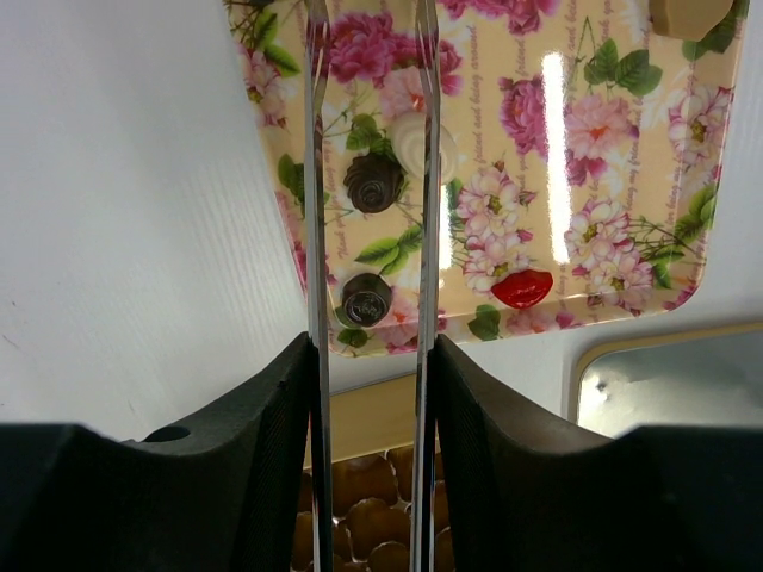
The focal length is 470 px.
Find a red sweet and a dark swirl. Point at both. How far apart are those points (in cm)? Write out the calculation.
Red sweet: pixel (522, 288), depth ≈ 25.5 cm
Dark swirl: pixel (374, 175), depth ≈ 22.1 cm
Gap across the image ≈ 9.6 cm
Depth gap = 25.5 − 22.1 = 3.4 cm
Total distance = √(gap across the image² + depth gap²) = √(9.6² + 3.4²) = 10.2 cm
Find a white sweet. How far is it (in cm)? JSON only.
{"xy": [407, 130], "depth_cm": 21.8}
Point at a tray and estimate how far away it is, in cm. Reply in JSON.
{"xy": [587, 119], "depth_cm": 22.2}
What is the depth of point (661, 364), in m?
0.293
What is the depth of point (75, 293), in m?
0.268
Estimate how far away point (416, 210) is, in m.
0.243
